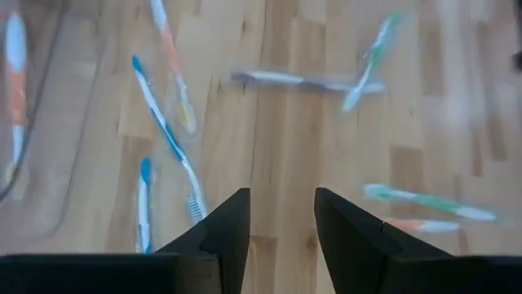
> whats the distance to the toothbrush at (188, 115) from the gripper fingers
0.194 m.
